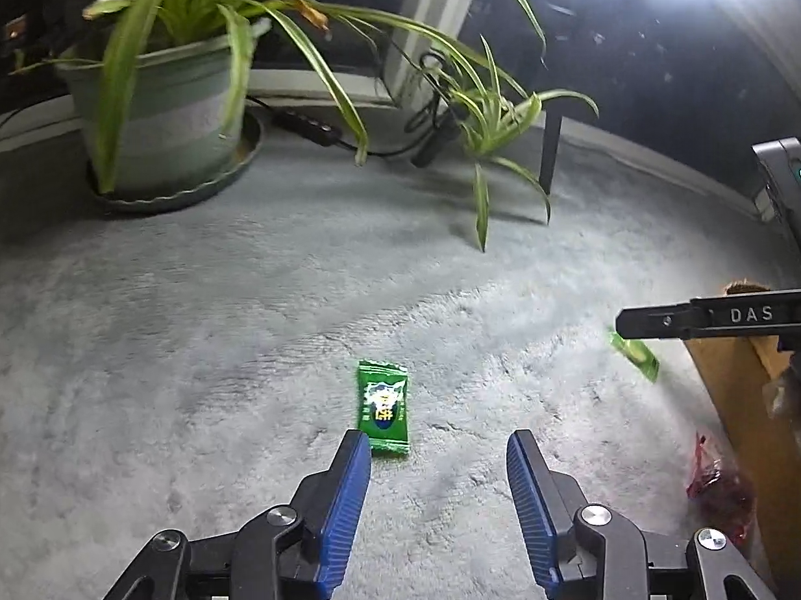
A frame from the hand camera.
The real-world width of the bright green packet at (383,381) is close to 2.2 centimeters.
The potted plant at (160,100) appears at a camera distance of 15.4 centimeters.
